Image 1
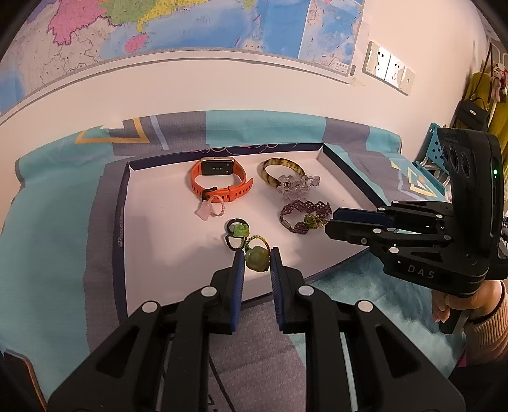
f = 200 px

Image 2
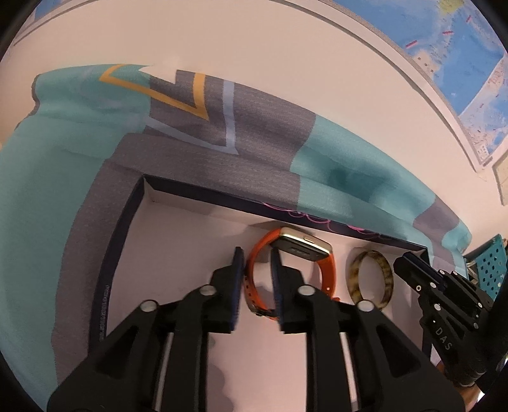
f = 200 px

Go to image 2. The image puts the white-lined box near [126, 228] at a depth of 0.095 metres.
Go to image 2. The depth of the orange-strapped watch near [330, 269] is 0.129 metres.
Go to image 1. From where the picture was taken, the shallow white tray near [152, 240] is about 0.164 metres away.
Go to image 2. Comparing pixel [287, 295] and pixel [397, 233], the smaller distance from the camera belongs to pixel [287, 295].
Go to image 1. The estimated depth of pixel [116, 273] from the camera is 0.109 metres.
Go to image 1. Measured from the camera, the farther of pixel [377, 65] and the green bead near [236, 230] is pixel [377, 65].
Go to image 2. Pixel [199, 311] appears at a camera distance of 0.061 metres.
